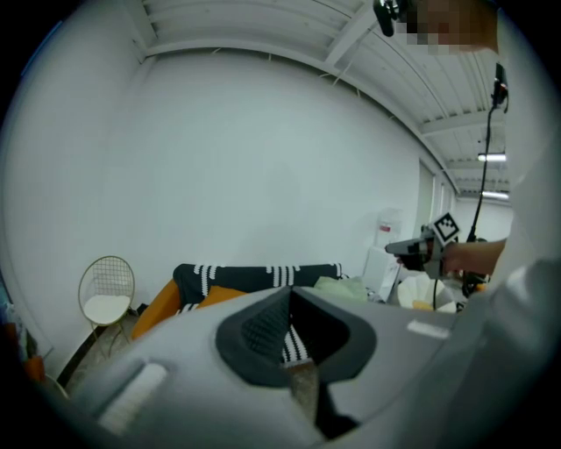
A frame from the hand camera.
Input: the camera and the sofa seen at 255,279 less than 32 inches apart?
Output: No.
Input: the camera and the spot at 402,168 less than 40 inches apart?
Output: No.
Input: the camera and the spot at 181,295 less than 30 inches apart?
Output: No.
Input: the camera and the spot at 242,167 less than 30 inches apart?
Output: No.
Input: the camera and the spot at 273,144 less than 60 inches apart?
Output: Yes.
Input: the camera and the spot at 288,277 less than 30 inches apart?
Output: No.
